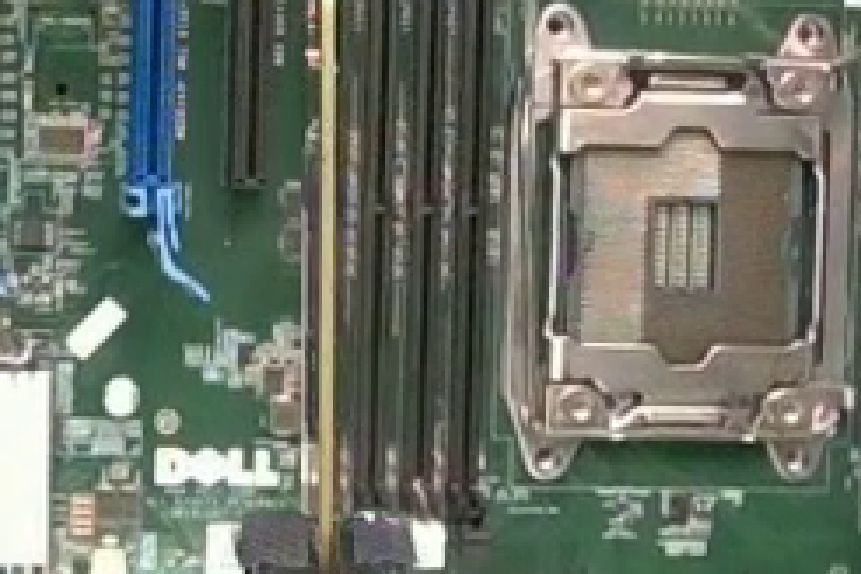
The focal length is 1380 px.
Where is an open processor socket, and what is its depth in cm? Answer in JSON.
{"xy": [680, 246], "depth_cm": 30.0}
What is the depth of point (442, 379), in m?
0.296
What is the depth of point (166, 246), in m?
0.280
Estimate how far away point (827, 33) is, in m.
0.302
